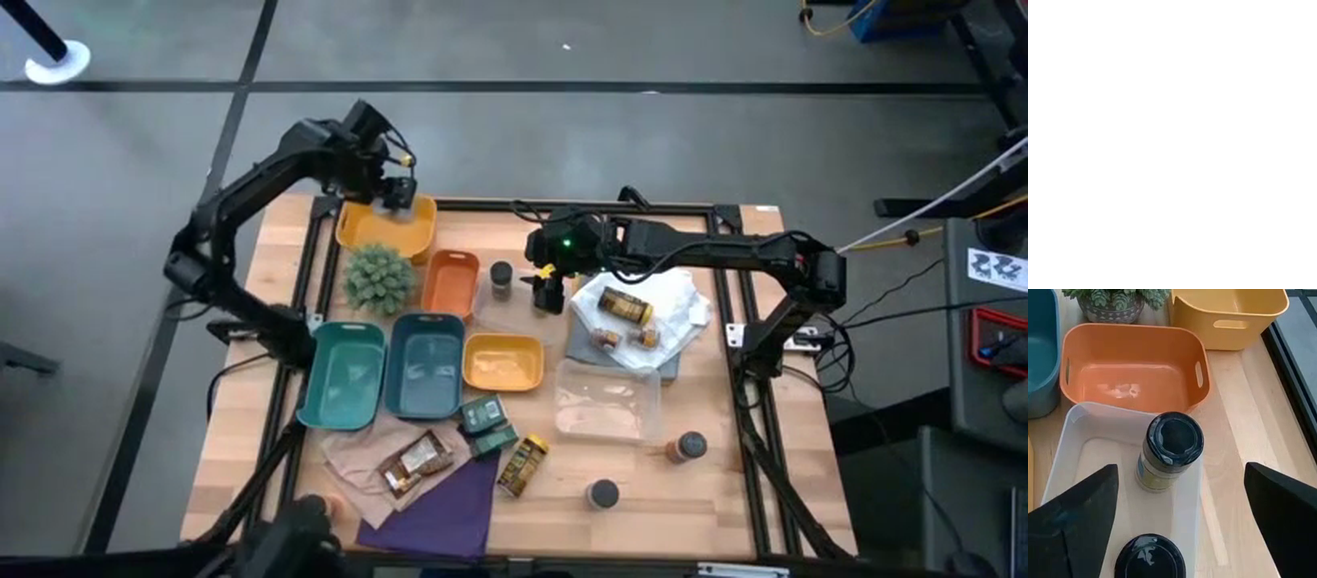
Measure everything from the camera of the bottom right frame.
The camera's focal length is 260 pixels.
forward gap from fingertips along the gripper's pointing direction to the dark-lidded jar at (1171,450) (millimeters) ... 80
